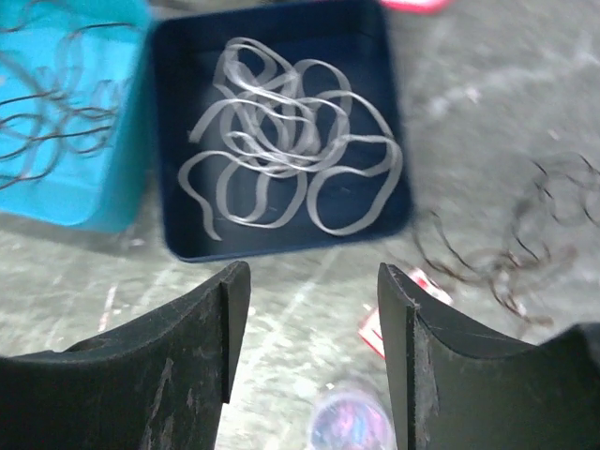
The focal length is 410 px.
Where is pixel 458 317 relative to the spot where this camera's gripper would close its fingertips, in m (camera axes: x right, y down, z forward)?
(0.031, 0.003, -0.059)

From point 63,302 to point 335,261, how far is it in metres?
0.233

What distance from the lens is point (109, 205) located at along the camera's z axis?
31.3cm

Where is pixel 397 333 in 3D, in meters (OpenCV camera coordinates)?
(0.026, 0.029, 0.108)

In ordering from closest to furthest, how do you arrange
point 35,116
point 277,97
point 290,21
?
point 290,21
point 277,97
point 35,116

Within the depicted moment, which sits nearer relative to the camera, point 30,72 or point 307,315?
point 307,315

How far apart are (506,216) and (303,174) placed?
0.578 feet

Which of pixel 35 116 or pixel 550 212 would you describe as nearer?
pixel 550 212

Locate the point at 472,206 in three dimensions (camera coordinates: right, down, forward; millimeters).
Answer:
(147, -16, 336)

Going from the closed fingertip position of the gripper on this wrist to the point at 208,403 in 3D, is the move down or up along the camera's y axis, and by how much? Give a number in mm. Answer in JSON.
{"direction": "down", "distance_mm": 26}

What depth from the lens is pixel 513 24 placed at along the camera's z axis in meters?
0.346

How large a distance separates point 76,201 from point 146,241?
0.230 feet

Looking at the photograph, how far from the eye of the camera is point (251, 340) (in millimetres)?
341

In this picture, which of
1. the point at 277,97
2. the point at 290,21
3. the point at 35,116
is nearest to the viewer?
the point at 290,21

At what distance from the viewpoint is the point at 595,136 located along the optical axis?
33.2 centimetres

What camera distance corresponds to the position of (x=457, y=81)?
0.346 meters

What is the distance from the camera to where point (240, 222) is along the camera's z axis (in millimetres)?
343

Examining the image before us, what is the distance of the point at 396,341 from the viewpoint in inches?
4.25

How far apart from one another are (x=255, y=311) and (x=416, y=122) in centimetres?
21.2

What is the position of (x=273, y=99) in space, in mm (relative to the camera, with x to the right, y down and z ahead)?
(-22, -107, 350)

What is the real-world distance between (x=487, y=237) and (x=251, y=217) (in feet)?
0.656

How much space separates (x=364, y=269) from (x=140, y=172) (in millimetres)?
202

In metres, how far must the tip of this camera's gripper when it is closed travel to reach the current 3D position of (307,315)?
0.198

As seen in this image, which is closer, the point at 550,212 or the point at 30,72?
the point at 550,212

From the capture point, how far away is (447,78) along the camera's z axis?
34.6 cm

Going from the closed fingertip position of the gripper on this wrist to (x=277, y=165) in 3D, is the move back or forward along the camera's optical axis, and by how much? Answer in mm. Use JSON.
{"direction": "forward", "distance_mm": 196}

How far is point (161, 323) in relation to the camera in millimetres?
90
